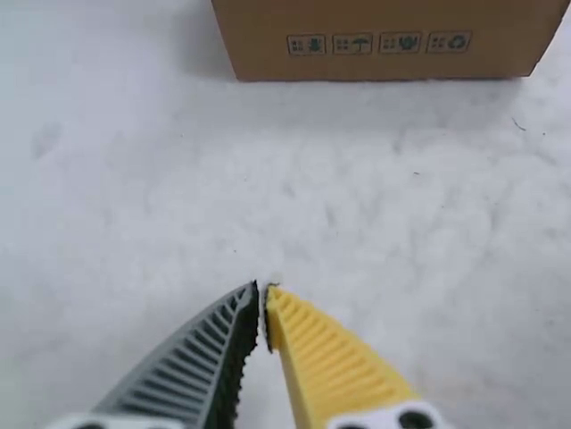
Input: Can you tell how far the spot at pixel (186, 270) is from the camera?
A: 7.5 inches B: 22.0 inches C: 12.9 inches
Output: A
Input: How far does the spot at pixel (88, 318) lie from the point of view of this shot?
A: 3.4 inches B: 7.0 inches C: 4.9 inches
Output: B
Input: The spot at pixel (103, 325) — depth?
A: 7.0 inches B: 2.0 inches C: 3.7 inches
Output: A
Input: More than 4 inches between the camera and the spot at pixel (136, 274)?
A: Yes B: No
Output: A
